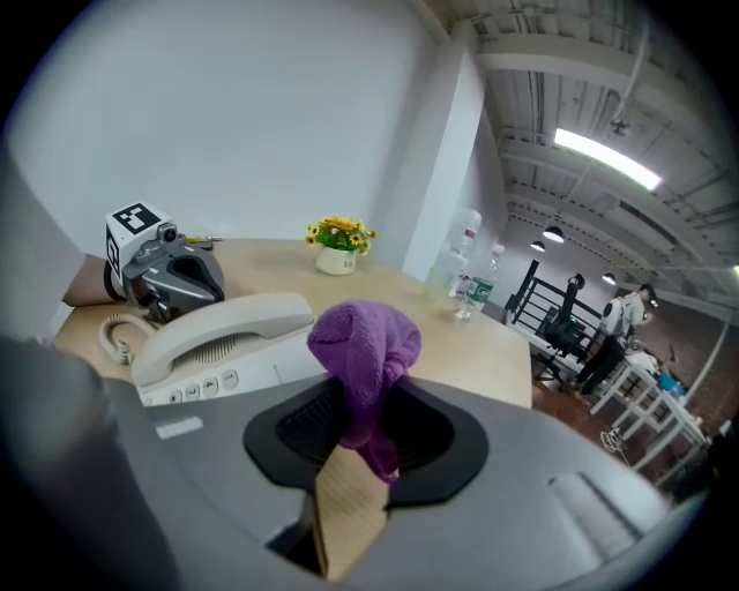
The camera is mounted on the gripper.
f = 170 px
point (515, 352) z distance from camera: 0.36 metres
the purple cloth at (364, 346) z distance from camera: 0.08 metres
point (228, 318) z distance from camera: 0.13 metres
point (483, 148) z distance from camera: 1.78 metres
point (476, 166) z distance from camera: 1.86 metres
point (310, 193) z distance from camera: 0.76 metres
